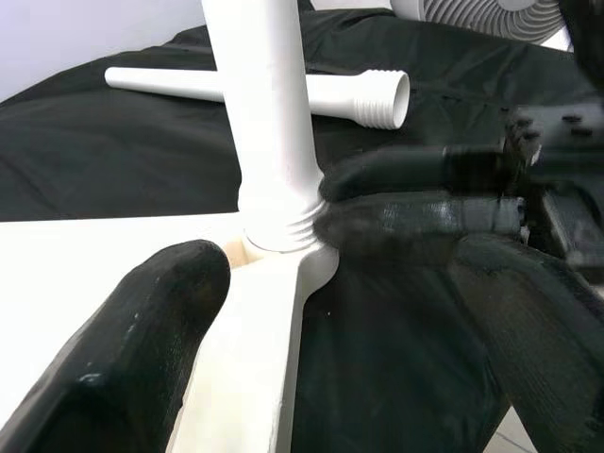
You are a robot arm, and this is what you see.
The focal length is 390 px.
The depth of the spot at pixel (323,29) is 502 millimeters.
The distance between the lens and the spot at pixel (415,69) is 425 millimeters.
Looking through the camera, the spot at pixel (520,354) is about 73 millimeters away.
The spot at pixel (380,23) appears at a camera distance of 473 millimeters.
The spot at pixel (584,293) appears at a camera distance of 64 millimeters.
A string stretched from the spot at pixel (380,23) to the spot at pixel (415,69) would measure 95 millimeters.
